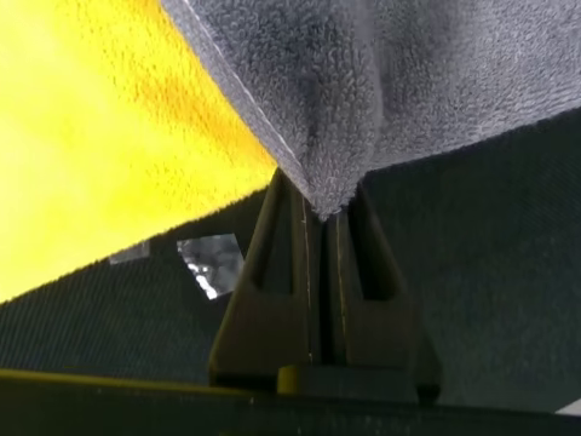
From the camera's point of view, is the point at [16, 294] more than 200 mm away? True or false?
False.
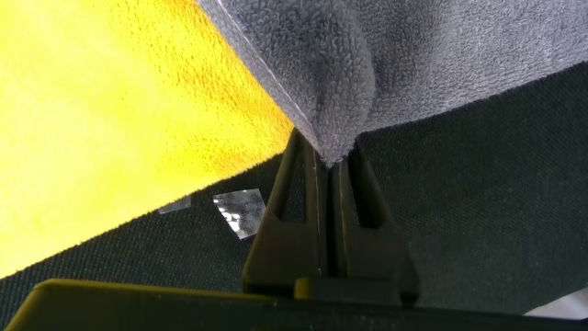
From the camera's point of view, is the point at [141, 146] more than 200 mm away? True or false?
False.
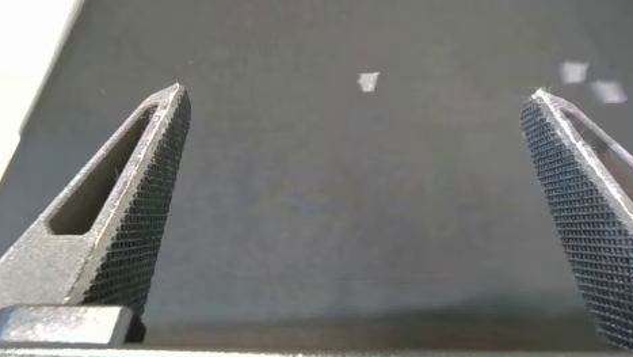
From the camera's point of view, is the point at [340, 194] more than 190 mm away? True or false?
True.
